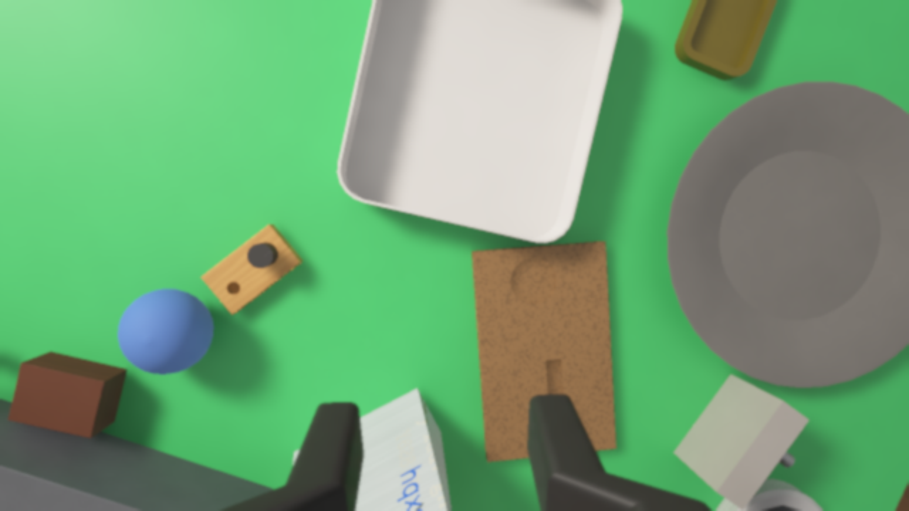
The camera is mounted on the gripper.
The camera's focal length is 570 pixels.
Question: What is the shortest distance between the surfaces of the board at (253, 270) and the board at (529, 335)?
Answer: 12 centimeters

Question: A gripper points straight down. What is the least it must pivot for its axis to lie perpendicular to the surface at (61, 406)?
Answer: 0°

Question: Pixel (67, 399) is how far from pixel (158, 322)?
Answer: 9 centimeters

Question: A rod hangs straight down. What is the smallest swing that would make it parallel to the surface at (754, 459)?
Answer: 90°

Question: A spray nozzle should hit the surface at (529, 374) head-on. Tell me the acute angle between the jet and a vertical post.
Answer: 0°

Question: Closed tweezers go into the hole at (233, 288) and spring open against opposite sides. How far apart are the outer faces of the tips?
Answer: 1 centimeter

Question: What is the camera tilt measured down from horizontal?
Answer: 84°

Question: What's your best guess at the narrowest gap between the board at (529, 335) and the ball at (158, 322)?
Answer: 18 centimeters

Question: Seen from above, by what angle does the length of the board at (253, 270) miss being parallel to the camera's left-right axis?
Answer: 38°

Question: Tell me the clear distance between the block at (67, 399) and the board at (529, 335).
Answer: 25 centimeters

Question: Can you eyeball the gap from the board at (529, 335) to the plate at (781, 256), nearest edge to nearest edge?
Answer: 4 centimeters

